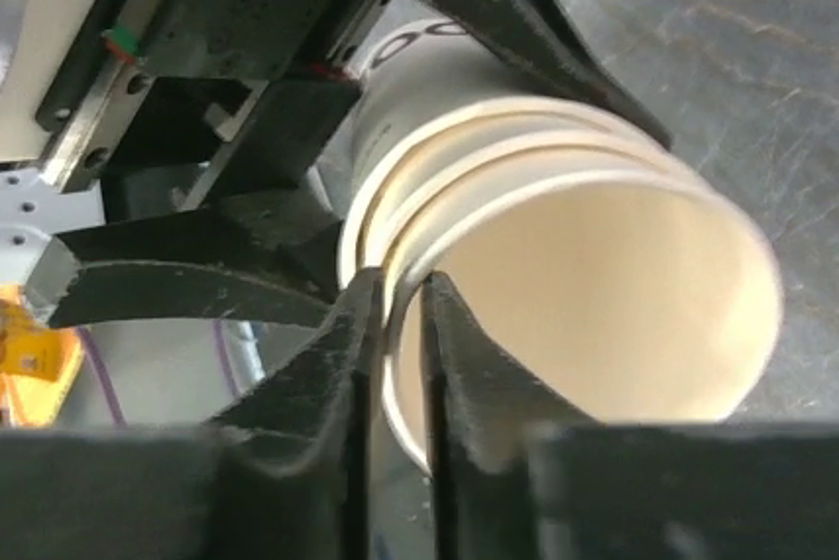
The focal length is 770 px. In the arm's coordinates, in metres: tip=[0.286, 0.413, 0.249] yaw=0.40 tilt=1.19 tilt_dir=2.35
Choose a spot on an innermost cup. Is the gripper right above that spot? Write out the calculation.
Innermost cup: at (635, 295)
Where the gripper would land: (572, 293)
Offset right in the picture ≈ 0.014 m
Offset up in the picture ≈ 0.000 m
Picture right, in the arm's axes = (cos(yaw), sin(yaw)) = (cos(0.40), sin(0.40)) = (0.921, 0.389)
Picture up, in the arm's axes = (-sin(yaw), cos(yaw)) = (-0.389, 0.921)
Move = offset right × picture right + offset up × picture up = 0.014 × (0.921, 0.389) + 0.000 × (-0.389, 0.921) = (0.013, 0.005) m
New position = tip + move = (0.286, 0.413) + (0.013, 0.005) = (0.299, 0.418) m
Length of the move = √(0.013² + 0.005²) = 0.014 m
Lined up (within 0.02 m)? 0.014 < 0.02, so yes
